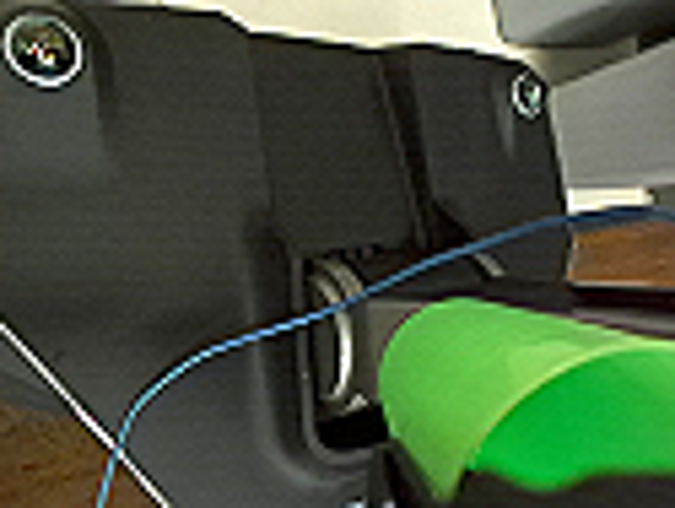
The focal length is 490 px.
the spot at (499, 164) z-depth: 60.2cm
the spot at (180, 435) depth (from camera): 37.8cm
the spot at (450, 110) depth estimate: 57.5cm
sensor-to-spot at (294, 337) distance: 39.5cm
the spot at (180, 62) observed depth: 42.4cm
